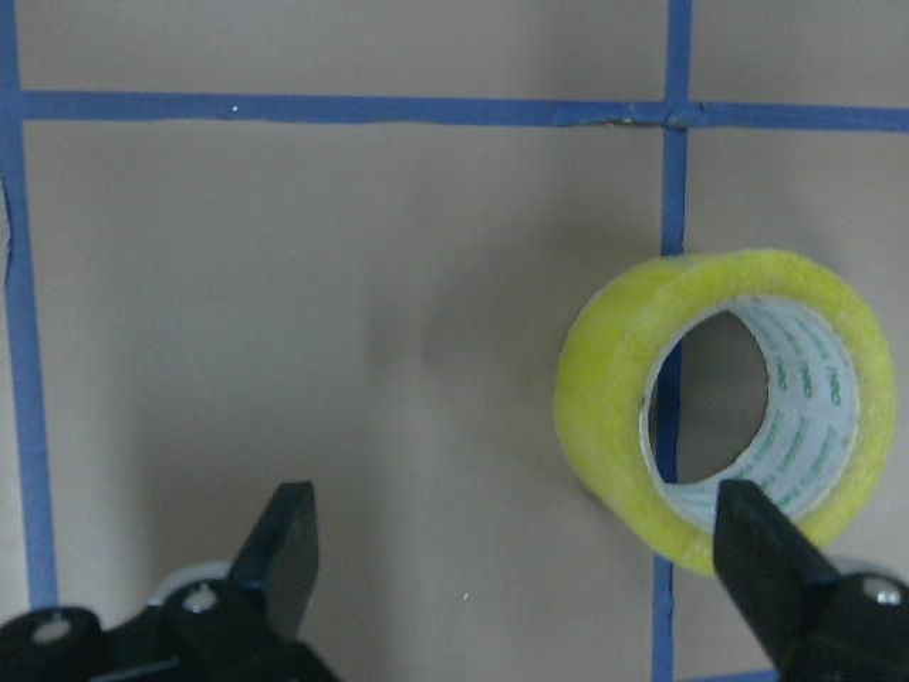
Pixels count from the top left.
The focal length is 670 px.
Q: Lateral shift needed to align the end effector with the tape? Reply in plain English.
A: About 111 mm right, I think.
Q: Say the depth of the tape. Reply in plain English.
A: Its depth is about 235 mm.
